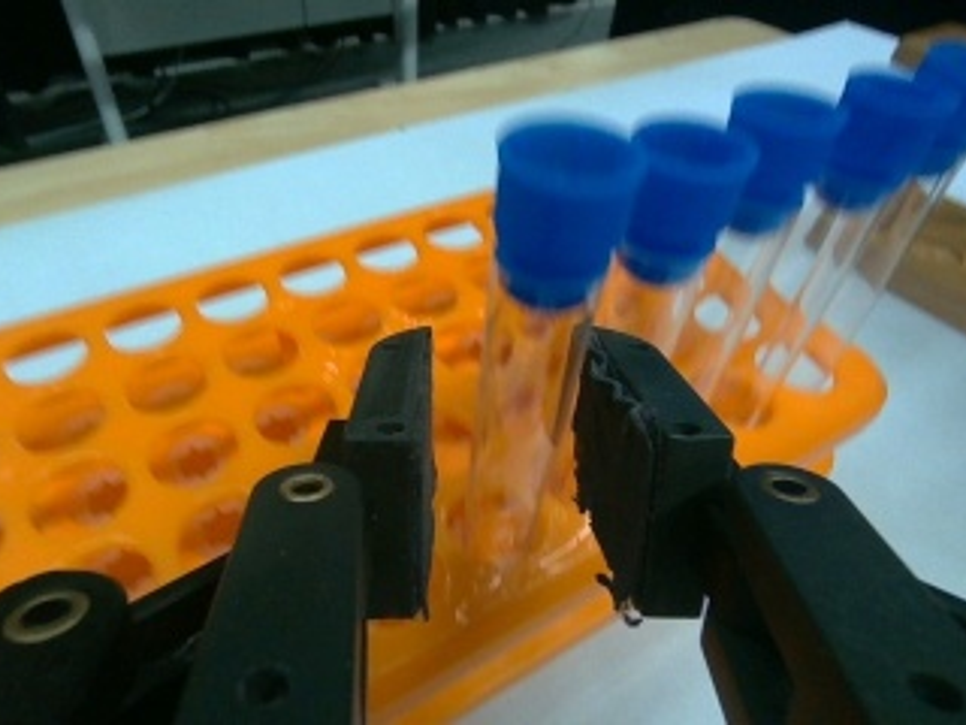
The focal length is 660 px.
The blue cap @ (547,273) less wide than 3cm?
yes

closest to cam between the blue cap @ (547,273) and the orange rack?
The blue cap, it seems.

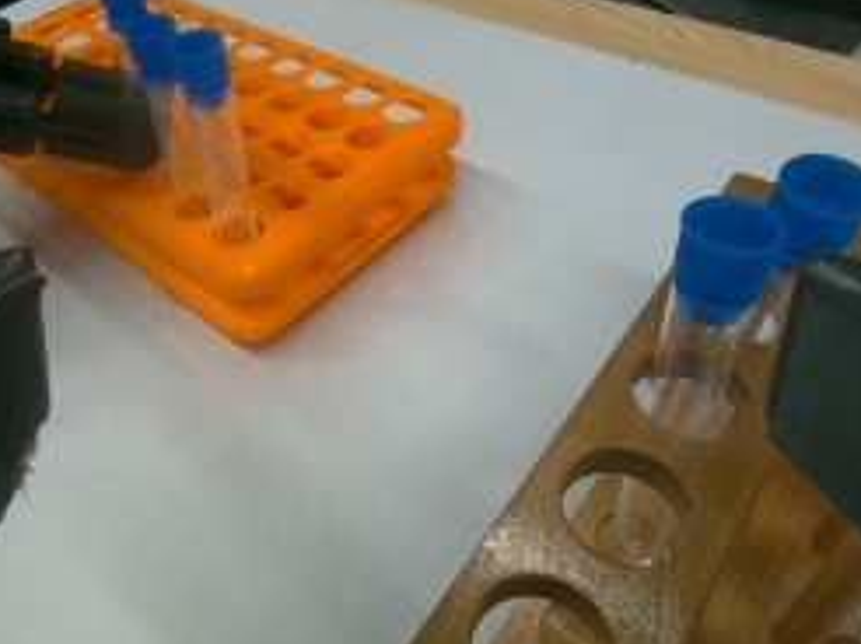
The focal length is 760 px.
closest to cam between the blue-capped tube @ (197,50) and the blue cap @ (733,232)?
The blue cap, it seems.

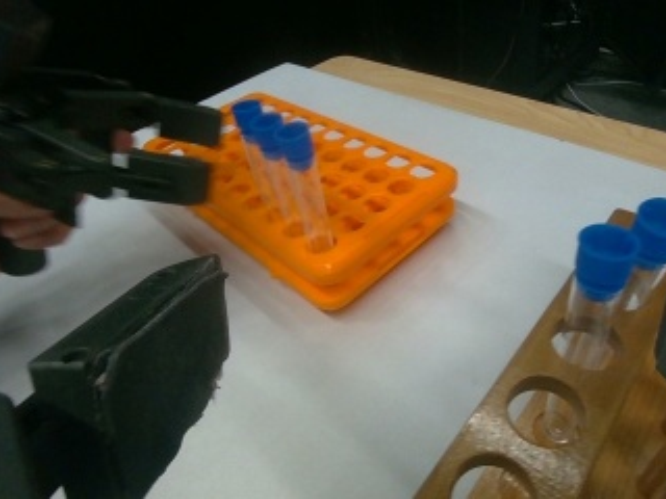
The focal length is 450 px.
closest to cam between the orange rack @ (388,184) and the blue-capped tube @ (292,136)?
The blue-capped tube, it seems.

